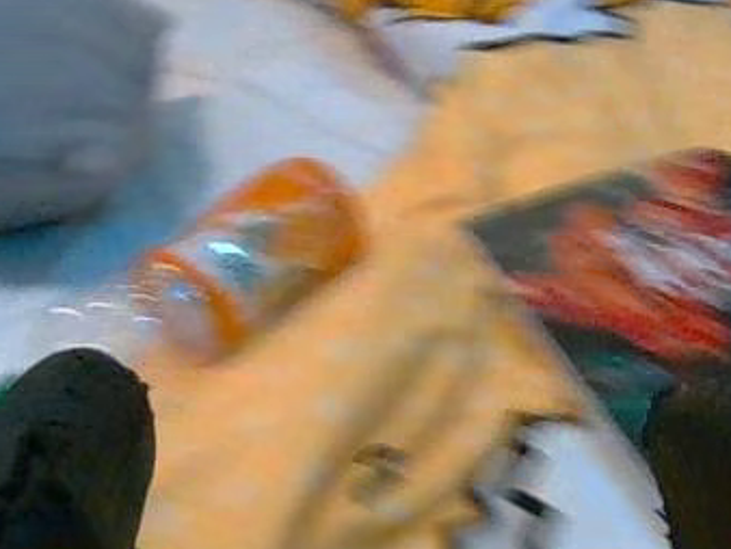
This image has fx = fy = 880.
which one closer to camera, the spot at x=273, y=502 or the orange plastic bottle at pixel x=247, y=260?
the spot at x=273, y=502
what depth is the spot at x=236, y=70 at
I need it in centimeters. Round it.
about 72 cm
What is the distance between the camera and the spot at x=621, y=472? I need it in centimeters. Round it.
about 29 cm
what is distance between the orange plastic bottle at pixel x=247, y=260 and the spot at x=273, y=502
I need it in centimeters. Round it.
about 12 cm
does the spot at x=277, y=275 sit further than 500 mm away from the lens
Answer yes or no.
no
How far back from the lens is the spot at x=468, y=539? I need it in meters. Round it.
about 0.29 m
